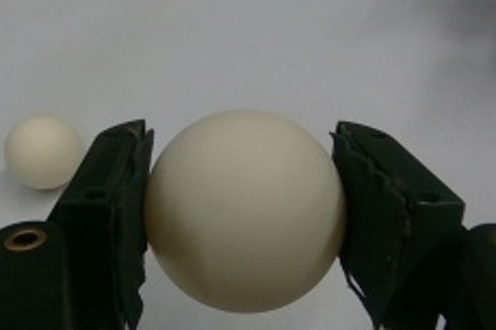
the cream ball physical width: 3.3 centimeters
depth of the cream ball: 7.1 centimeters
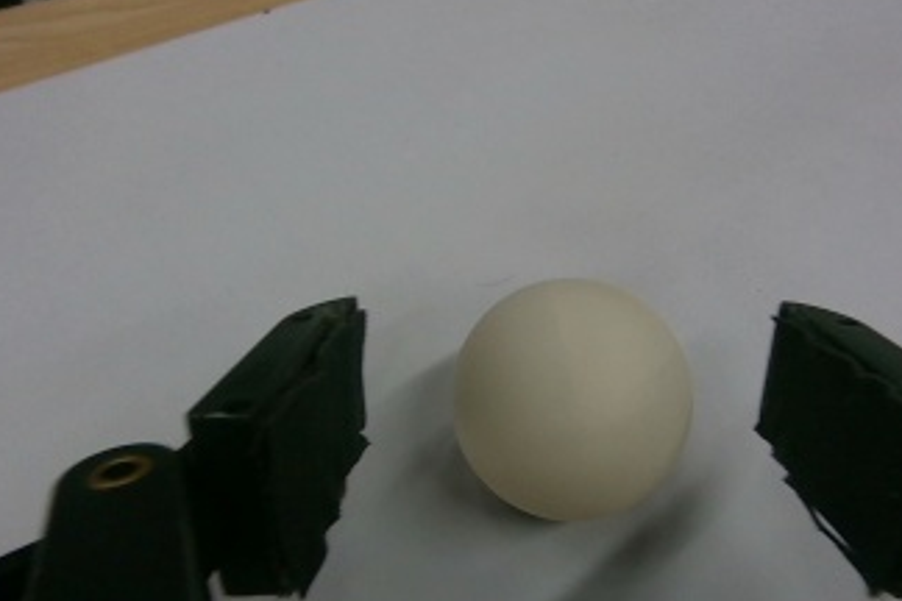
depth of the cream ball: 8.5 centimeters
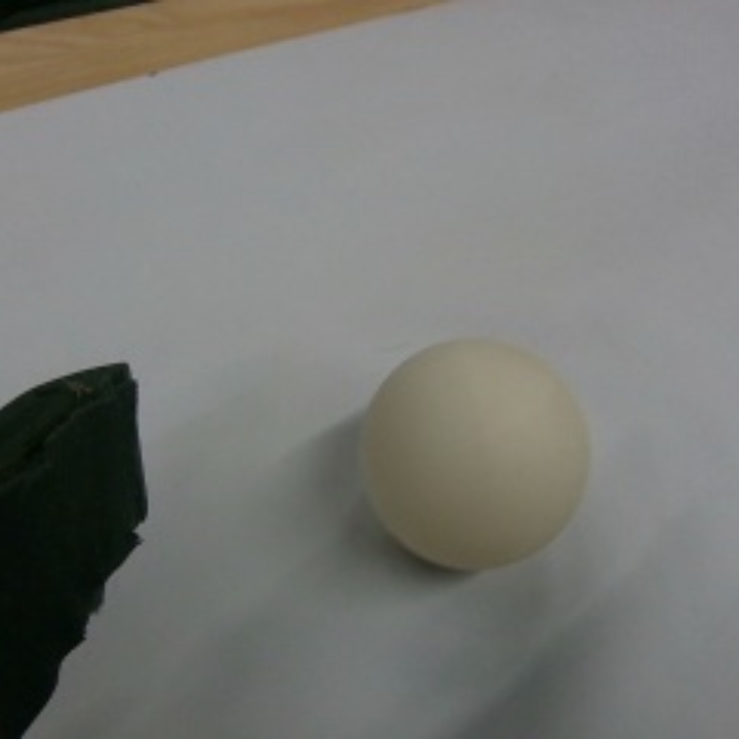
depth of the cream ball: 10.2 centimeters
